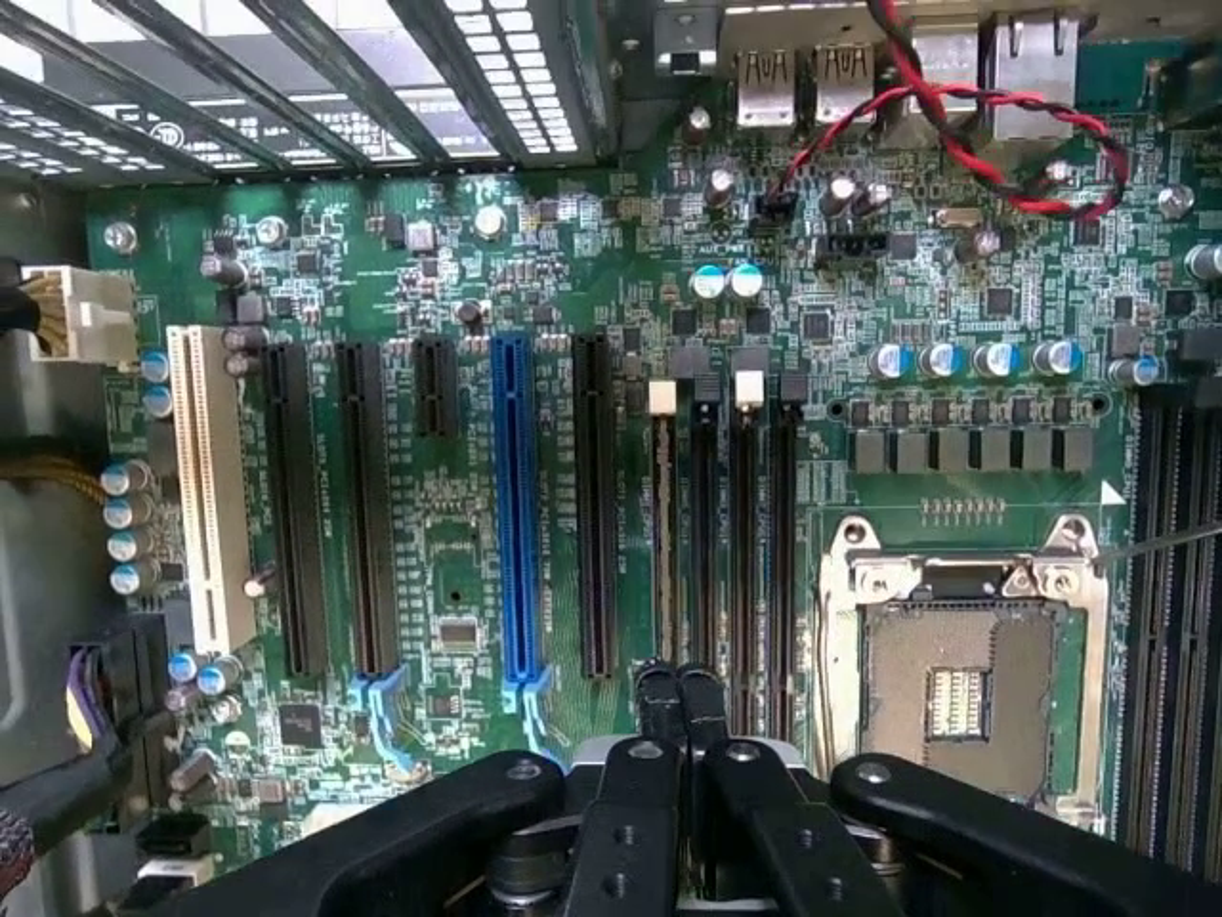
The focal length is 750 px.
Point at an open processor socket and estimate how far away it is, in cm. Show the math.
Location: (965, 669)
Edge pixels: (817, 656), (1105, 671)
Apparent size = sqrt((1105 - 817)**2 + (671 - 656)**2) = 288 px
True size ~ 7.7 cm
Distance from the camera = focal length * true size / apparent size = 750 * 7.7 / 288 = 20.1 cm
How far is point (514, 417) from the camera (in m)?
0.192
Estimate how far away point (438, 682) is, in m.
0.209
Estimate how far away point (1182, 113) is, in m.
0.176
